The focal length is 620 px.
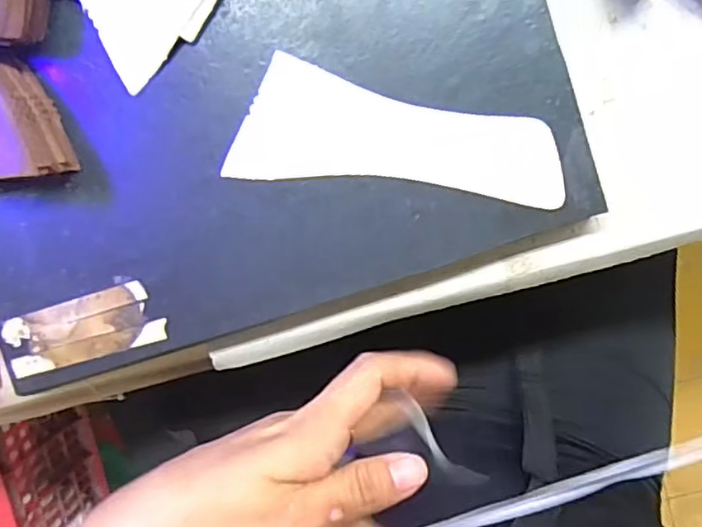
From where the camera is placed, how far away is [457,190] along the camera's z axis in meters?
0.298

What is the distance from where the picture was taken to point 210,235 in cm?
30.4

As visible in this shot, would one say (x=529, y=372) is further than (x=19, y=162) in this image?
Yes

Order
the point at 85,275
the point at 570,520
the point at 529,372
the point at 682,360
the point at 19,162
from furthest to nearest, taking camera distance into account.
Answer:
1. the point at 682,360
2. the point at 529,372
3. the point at 570,520
4. the point at 85,275
5. the point at 19,162

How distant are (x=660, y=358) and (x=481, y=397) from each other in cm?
18.5

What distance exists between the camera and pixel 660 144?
0.314 meters

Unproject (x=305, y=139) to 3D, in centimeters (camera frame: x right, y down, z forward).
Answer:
(-2.2, -6.0, 30.0)

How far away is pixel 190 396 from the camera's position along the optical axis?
57.6 cm

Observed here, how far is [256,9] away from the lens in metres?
0.294

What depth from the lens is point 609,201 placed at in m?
0.318

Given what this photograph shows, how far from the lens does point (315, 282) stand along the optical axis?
0.304 metres

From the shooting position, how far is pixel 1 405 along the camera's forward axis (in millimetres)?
343

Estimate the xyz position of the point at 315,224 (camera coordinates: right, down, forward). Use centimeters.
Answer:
(-1.7, -1.9, 30.4)

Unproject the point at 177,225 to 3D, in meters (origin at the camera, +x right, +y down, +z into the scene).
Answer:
(-0.085, -0.018, 0.305)

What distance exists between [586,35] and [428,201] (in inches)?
4.57

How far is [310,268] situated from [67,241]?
12.2 centimetres

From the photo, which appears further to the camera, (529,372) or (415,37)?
(529,372)

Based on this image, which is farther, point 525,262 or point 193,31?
point 525,262

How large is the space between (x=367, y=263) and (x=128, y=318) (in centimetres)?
12.3

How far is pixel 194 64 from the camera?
297 millimetres

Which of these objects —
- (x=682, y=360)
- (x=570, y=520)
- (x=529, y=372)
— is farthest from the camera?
(x=682, y=360)

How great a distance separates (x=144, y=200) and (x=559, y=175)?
20.0 centimetres

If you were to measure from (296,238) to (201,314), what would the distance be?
0.060m
